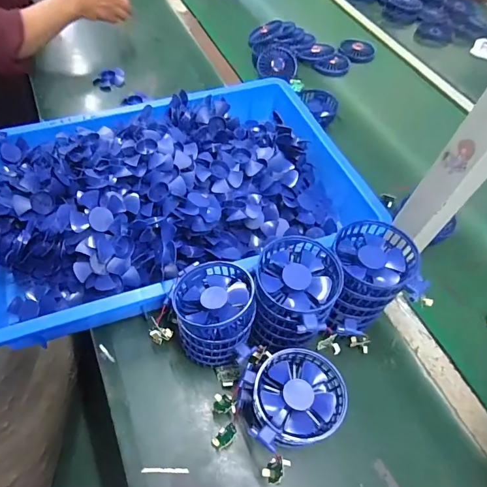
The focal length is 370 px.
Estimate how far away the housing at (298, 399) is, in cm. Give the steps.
Edge pixels: (298, 347), (298, 447)
True size ≈ 10.5 cm
Apparent size = 447 - 347 = 100 px
Distance from the camera = focal length · true size / apparent size = 370 · 10.5 / 100 = 38.9 cm
